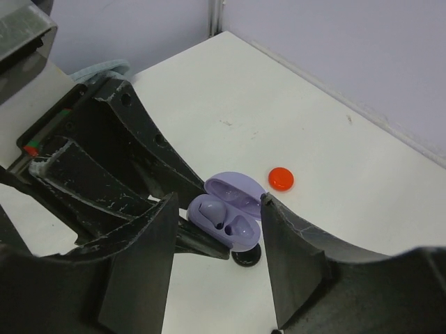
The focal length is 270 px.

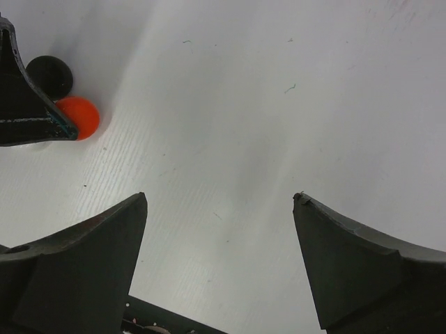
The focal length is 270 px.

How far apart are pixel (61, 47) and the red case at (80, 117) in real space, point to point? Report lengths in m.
0.10 metres

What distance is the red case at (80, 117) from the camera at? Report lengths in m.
0.28 metres

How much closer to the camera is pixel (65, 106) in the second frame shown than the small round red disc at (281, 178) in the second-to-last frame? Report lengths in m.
0.24 metres

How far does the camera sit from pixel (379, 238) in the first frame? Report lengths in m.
0.48 metres

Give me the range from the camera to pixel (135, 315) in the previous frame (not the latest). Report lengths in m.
0.08 metres

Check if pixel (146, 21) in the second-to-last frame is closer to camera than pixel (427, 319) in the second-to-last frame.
no

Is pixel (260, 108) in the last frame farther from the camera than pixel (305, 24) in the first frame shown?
no

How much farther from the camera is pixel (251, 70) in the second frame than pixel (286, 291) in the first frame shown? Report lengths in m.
0.23 metres

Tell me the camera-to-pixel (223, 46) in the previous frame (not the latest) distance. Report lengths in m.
0.76 metres

